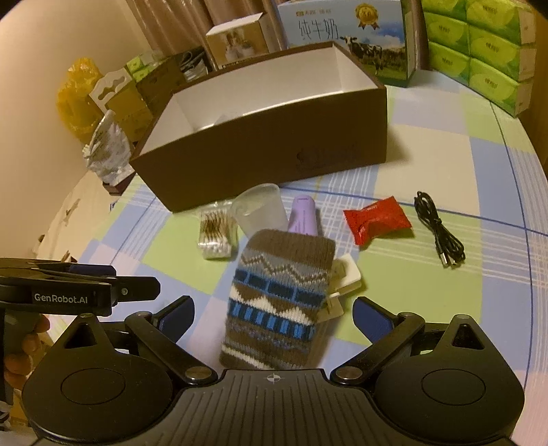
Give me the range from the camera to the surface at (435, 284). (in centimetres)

22.0

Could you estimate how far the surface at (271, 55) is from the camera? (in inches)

15.4

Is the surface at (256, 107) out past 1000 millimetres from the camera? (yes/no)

no

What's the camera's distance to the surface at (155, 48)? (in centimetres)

135.8

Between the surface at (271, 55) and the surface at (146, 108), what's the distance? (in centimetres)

87.3

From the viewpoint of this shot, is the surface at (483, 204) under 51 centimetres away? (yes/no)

yes

